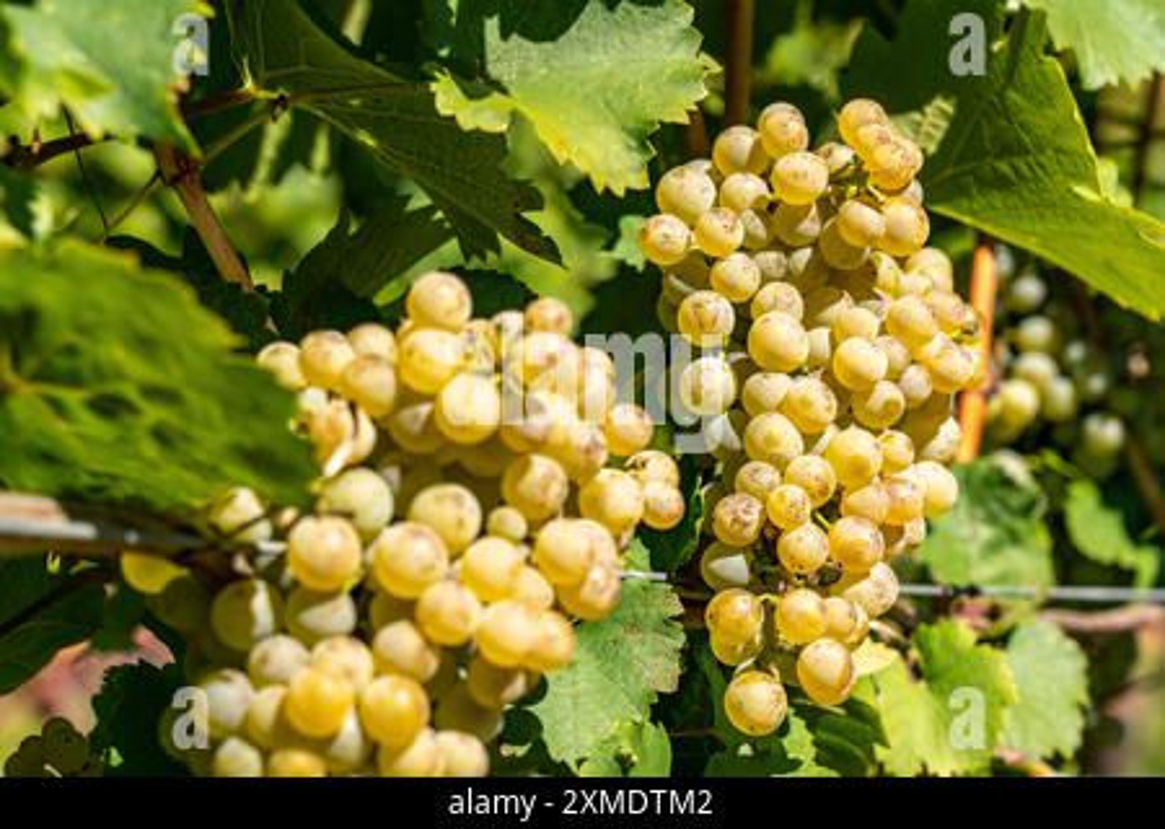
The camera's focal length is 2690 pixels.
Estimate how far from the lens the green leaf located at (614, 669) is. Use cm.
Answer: The camera is 65.1 cm from the green leaf located at (614, 669).
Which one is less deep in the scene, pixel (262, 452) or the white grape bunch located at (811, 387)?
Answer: It's pixel (262, 452).
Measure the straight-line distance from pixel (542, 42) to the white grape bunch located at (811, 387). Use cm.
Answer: Around 11.2 cm, point to point.
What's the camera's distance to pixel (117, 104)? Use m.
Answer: Looks like 0.557 m.
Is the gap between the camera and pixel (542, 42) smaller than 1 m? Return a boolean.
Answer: true
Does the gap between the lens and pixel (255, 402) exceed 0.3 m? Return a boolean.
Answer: true
